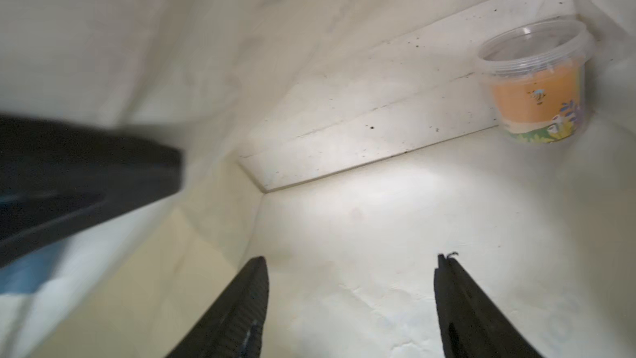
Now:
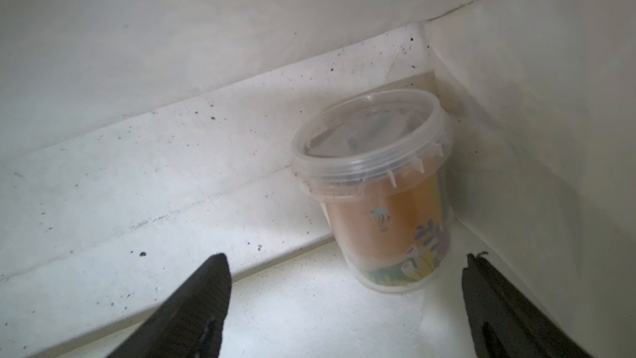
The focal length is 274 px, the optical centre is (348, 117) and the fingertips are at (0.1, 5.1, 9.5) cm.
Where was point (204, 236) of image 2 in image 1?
[405, 120]
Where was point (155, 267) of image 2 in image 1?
[378, 136]
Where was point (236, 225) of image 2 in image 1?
[423, 115]
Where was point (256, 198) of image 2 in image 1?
[437, 98]
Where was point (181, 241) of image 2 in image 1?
[393, 122]
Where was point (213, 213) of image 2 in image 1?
[411, 106]
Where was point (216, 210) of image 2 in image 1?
[413, 104]
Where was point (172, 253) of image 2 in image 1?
[387, 128]
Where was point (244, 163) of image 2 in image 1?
[432, 75]
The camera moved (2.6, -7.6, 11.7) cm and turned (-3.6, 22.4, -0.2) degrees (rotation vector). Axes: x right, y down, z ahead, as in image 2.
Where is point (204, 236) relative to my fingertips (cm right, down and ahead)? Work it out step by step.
Same point in image 1: (405, 120)
Lens distortion: small
Without the rotation = (405, 120) rotated by (3.6, -22.4, 0.2) degrees = (296, 103)
Parallax in y = 103 − 236 = -133 px
Pixels from centre = 103 − 117 = -14 px
Depth = (focal length × move down − pixels from centre × move ahead) / parallax = (274 × (-7.6) − (-14) × 11.7) / (-133) = (-2082.4 − (-163.8)) / (-133) = -1918.6 / (-133) = 14.4 cm
Right of the camera ≈ -7.6 cm
Down from the camera ≈ 5.8 cm
Offset = (right, down, depth) − fingertips = (-7.6, 5.8, 14.4) − (0.1, 5.1, 9.5) = (-7.7, 0.7, 4.9) cm
Would the fingertips close on that exact spot? no
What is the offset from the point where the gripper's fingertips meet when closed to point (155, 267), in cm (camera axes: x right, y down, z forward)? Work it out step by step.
Same point in image 1: (378, 136)
Lens distortion: small
Without the rotation = (378, 136) rotated by (3.6, -22.4, 0.2) degrees = (269, 119)
Parallax in y = 119 − 267 = -148 px
Pixels from centre = 119 − 117 = 2 px
Depth = (focal length × move down − pixels from centre × move ahead) / parallax = (274 × (-7.6) − 2 × 11.7) / (-148) = (-2082.4 − 23.4) / (-148) = -2105.8 / (-148) = 14.2 cm
Right of the camera ≈ -10.1 cm
Down from the camera ≈ 7.2 cm
Offset = (right, down, depth) − fingertips = (-10.1, 7.2, 14.2) − (0.1, 5.1, 9.5) = (-10.2, 2.1, 4.7) cm
Would the fingertips close on that exact spot? no
